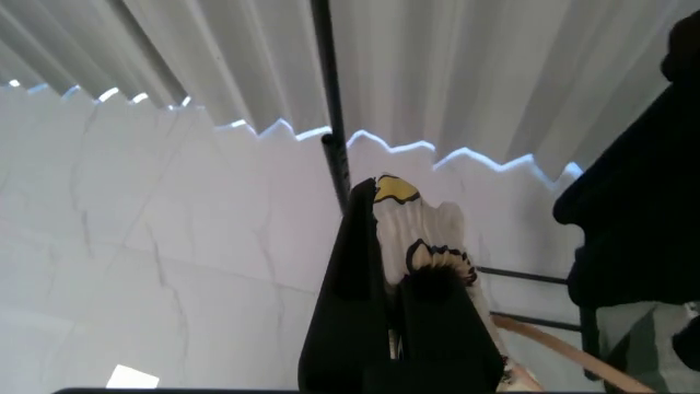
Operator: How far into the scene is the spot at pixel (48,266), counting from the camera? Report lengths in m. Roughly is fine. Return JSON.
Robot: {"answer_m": 1.32}
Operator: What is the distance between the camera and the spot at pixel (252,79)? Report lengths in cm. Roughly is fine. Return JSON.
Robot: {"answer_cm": 141}
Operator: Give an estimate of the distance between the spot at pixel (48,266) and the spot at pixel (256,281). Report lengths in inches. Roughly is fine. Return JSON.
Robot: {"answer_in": 32}
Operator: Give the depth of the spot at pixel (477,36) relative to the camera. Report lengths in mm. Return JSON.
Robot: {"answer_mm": 1026}
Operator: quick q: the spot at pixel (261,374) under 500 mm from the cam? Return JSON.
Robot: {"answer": false}
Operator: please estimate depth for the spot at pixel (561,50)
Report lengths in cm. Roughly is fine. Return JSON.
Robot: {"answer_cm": 100}
